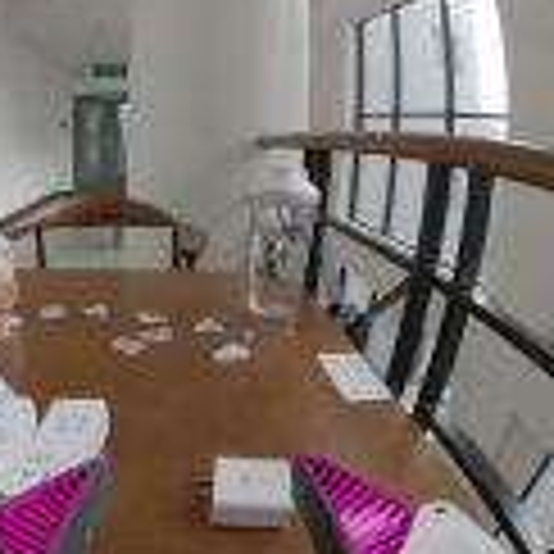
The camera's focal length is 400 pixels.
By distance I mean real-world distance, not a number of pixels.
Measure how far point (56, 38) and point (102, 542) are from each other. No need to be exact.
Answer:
6.2 meters
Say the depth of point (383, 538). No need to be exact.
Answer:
0.1 meters
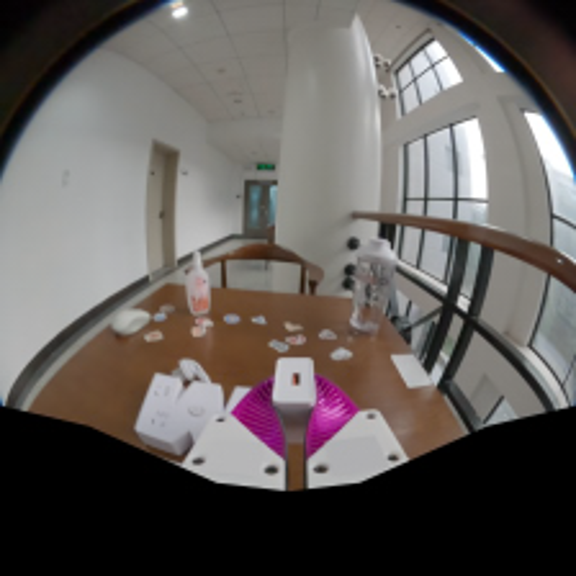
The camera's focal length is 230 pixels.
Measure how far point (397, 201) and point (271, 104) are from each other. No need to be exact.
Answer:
4.3 meters
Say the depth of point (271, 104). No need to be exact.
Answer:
3.3 meters
